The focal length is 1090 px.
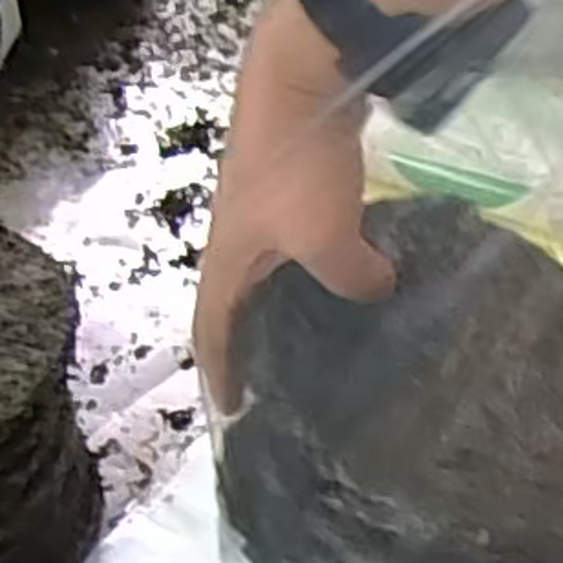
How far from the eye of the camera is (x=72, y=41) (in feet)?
3.693

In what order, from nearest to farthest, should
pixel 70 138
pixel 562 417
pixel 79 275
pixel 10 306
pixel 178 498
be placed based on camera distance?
1. pixel 562 417
2. pixel 10 306
3. pixel 178 498
4. pixel 79 275
5. pixel 70 138

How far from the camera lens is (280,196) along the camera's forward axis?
410 millimetres

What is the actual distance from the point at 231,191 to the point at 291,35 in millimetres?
63

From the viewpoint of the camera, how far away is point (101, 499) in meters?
0.752

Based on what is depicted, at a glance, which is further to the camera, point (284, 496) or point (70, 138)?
point (70, 138)

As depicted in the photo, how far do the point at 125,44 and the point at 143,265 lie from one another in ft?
1.025

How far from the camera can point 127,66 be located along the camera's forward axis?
3.599 feet

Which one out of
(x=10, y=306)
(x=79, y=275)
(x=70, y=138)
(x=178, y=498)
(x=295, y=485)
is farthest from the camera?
(x=70, y=138)

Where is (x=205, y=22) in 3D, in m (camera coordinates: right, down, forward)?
(-0.078, -0.268, 1.147)

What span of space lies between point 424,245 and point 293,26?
13.9cm

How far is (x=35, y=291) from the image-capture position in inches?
26.44

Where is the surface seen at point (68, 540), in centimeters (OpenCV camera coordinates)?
(-13.4, 16.4, 70.3)

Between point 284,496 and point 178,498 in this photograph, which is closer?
point 284,496

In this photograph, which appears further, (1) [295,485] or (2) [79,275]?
(2) [79,275]

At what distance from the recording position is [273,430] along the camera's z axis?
0.409 meters

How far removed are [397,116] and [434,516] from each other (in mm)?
167

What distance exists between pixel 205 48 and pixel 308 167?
737 mm

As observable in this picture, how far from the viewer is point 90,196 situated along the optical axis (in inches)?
38.49

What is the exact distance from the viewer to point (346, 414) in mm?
406

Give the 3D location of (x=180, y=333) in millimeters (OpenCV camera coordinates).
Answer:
(-79, 41, 863)

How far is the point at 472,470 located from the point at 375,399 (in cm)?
4.6

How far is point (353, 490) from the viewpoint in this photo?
0.376m
